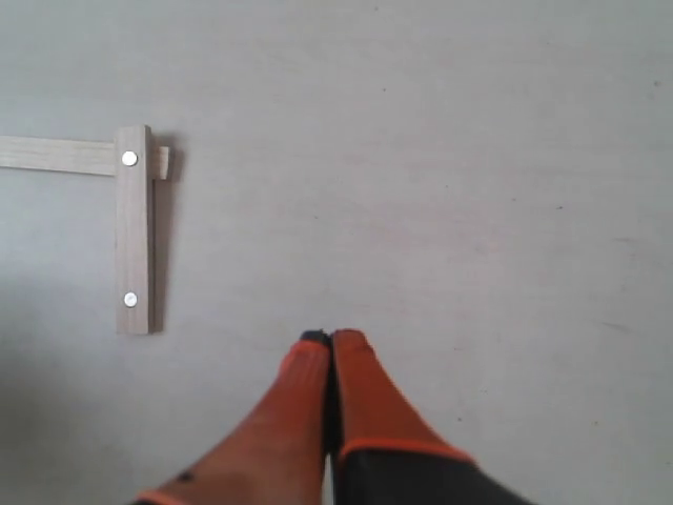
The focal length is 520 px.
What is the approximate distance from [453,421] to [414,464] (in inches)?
7.96

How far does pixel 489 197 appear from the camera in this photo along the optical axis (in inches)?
10.37

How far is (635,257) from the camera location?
25.3 centimetres

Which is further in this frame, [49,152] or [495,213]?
[49,152]

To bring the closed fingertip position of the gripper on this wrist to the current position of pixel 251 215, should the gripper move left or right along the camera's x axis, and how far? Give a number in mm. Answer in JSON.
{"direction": "left", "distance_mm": 44}

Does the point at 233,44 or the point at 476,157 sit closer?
the point at 476,157

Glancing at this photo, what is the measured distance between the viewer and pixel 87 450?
27.3cm

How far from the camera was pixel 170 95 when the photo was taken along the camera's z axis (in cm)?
28.9

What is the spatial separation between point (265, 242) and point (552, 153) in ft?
0.504

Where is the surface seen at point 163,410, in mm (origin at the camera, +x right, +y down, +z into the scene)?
(-89, 93, 270)

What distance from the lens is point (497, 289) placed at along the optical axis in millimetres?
258

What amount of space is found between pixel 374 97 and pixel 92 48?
164 millimetres

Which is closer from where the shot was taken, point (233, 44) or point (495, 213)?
point (495, 213)

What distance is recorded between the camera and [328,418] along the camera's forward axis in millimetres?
97

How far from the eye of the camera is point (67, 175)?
0.291m

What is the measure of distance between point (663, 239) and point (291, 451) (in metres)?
0.246

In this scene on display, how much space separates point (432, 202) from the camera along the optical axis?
266 millimetres

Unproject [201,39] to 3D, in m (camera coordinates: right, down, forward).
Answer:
(-0.075, -0.107, 0.291)

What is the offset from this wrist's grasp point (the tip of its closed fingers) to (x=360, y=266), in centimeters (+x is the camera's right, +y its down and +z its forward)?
(1.3, -1.3, 14.7)

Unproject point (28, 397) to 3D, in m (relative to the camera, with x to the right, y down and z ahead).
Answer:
(-0.163, 0.089, 0.279)

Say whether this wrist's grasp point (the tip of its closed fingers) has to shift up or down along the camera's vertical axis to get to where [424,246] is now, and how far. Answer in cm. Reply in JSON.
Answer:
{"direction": "up", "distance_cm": 2.4}

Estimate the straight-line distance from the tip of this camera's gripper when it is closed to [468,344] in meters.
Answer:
0.154

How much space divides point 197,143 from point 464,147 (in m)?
0.143

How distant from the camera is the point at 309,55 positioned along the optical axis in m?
0.283

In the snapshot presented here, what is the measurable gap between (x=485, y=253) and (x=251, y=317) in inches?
4.88
